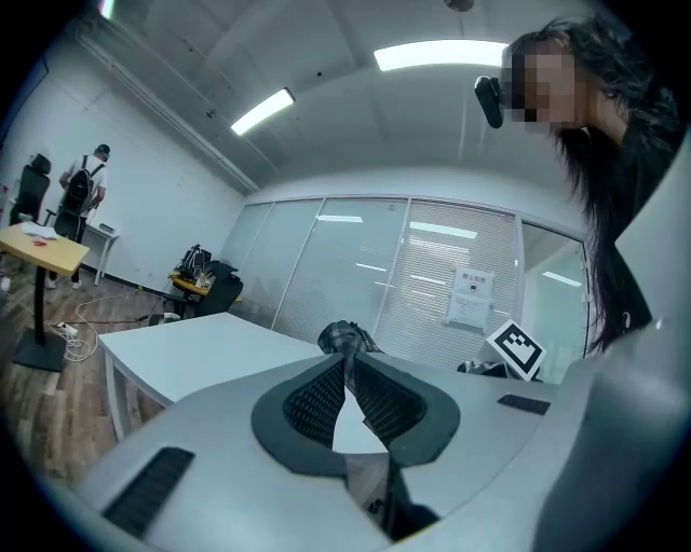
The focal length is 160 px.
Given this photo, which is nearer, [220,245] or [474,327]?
[474,327]

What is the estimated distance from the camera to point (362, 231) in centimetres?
167.5

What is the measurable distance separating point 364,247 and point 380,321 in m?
0.736

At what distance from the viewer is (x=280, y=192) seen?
8.495 ft

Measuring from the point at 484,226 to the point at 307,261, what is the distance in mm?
1840

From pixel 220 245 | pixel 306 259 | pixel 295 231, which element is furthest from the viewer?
pixel 220 245

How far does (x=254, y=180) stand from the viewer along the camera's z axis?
3.118 meters

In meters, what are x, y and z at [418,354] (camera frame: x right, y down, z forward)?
(0.551, 0.611, 1.124)

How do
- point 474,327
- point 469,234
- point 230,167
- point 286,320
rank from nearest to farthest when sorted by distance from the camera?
1. point 474,327
2. point 469,234
3. point 286,320
4. point 230,167

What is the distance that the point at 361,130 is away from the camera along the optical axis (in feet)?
6.744

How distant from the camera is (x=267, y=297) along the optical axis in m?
1.871

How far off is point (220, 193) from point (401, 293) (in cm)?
374.3

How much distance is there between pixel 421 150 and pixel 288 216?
207.4cm

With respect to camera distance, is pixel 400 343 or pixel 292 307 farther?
pixel 292 307

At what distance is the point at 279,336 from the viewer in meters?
1.110

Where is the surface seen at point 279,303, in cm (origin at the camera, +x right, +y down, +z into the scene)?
(-77.0, 32.8, 177.1)

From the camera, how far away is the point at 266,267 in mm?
2053

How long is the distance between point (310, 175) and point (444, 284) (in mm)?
2515

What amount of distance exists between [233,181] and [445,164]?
12.677 ft

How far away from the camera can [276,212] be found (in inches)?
94.44

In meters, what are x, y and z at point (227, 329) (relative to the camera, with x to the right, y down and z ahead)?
(-0.709, 0.326, 0.819)

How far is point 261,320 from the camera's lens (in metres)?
1.789

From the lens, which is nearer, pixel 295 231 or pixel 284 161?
pixel 295 231
